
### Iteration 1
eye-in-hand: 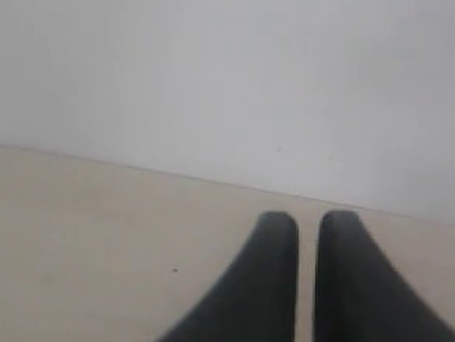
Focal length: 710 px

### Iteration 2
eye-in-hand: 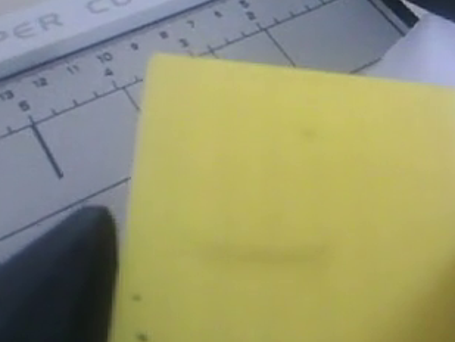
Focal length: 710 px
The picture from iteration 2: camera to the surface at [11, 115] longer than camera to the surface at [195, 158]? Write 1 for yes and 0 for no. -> 1
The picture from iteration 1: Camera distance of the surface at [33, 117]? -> 71 centimeters
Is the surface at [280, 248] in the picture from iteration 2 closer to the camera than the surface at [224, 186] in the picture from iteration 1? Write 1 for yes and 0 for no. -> 1
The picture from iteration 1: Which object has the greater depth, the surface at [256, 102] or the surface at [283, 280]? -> The surface at [256, 102]
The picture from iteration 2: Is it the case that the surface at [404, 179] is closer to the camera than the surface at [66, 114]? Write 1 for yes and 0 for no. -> 1
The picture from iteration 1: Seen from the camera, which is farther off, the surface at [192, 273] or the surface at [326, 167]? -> The surface at [326, 167]
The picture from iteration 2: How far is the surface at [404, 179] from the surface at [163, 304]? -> 4 centimeters
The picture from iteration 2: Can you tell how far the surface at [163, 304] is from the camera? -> 10 centimeters
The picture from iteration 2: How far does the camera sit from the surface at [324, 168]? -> 12 centimeters
